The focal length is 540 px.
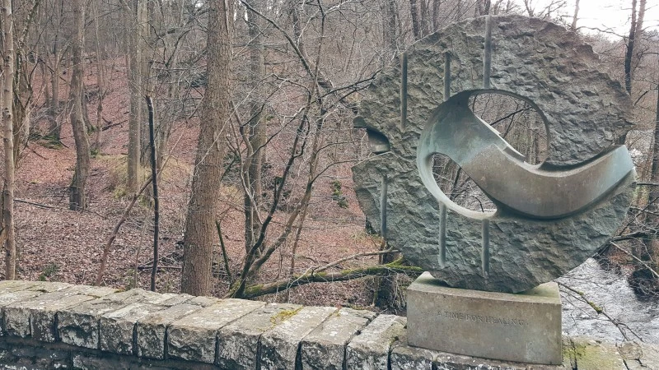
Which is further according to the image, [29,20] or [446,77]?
[29,20]

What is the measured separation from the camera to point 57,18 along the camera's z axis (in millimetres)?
15875

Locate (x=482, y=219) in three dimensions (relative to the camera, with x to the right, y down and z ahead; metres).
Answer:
(0.88, 0.20, 3.13)

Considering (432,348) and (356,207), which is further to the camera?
(356,207)

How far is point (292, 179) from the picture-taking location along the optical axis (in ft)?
26.5

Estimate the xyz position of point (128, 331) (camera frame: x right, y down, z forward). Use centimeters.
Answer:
(-129, 94, 347)

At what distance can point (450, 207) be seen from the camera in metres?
3.20

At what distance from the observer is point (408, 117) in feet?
10.8

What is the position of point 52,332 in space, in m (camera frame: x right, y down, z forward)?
(-1.87, 1.00, 3.67)

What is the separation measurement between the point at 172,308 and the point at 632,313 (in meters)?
7.71

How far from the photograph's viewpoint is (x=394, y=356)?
9.92ft

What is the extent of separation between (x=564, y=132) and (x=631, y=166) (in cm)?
37

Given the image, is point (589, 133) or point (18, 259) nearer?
point (589, 133)

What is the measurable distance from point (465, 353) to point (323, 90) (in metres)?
5.02

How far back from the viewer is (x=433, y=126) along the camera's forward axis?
3320 millimetres

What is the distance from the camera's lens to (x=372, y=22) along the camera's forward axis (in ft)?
27.5

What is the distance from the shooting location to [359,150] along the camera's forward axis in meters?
7.66

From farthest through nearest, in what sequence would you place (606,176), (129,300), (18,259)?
(18,259), (129,300), (606,176)

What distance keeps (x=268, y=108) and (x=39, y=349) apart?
4416 millimetres

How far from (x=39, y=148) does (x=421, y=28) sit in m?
14.3

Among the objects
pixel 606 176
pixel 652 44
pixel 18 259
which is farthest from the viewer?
pixel 652 44

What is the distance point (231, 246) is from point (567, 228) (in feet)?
26.7

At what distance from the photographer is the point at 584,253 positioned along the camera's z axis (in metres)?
2.92
